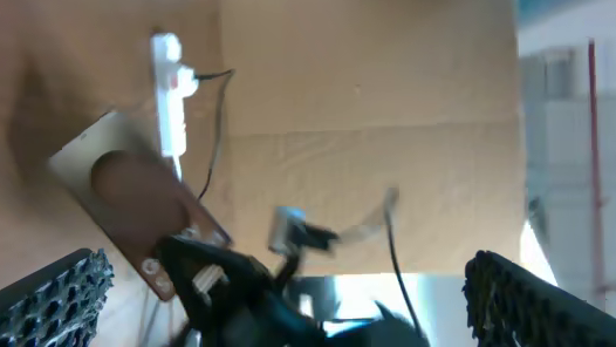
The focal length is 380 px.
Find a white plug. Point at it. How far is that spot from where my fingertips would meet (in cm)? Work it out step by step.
Where the fingertips would meet: pixel (285, 271), depth ≈ 9.5 cm
White plug: pixel (176, 84), depth ≈ 62.3 cm
Forward = object depth - fingertip depth = 62.3 - 9.5 = 52.8 cm
Right of the fingertips ≈ -18.5 cm
Down from the fingertips ≈ -11.8 cm
Straight-line distance = √(forward² + right² + down²) = √(52.8² + (-18.5)² + (-11.8)²) = 57.2 cm
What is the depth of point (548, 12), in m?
2.12
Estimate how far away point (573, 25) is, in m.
2.18
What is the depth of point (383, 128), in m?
1.02
